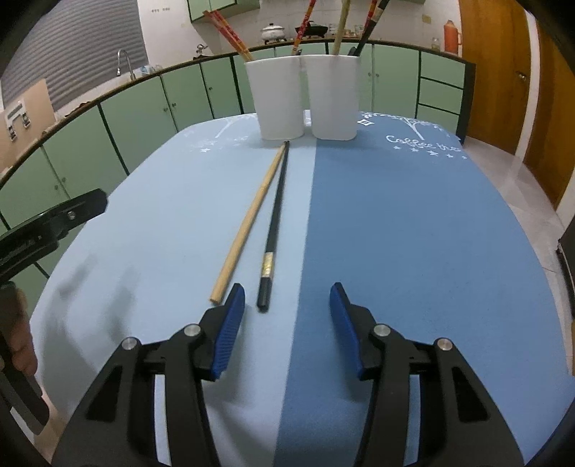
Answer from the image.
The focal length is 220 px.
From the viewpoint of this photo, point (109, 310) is thirteen centimetres away.
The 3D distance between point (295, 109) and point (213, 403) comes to thirty-two centimetres.
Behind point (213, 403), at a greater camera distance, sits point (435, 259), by five centimetres.
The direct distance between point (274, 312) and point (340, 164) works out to eighteen centimetres.
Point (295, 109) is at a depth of twenty-six centimetres.
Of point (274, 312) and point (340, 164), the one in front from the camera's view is point (274, 312).
